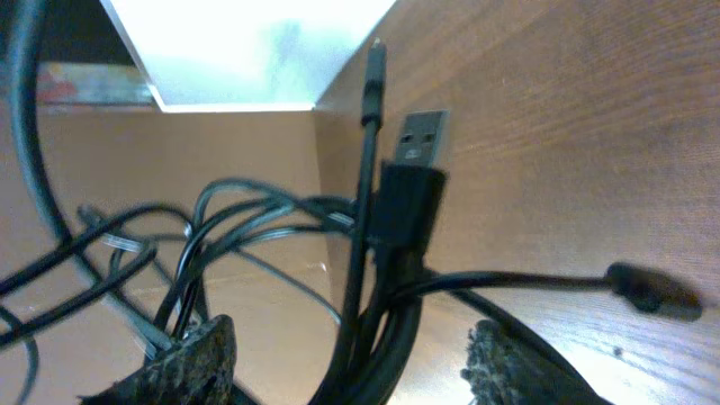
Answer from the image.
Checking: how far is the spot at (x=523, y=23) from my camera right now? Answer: approximately 306 mm
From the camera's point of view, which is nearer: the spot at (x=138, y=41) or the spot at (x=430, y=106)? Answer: the spot at (x=430, y=106)
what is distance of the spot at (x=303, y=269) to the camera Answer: approximately 953 mm
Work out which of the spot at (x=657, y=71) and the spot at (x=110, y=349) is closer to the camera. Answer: the spot at (x=657, y=71)
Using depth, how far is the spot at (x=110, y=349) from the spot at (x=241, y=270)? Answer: approximately 327 mm
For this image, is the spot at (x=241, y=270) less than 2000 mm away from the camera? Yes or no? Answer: yes
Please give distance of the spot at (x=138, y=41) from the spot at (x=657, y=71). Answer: approximately 649 mm
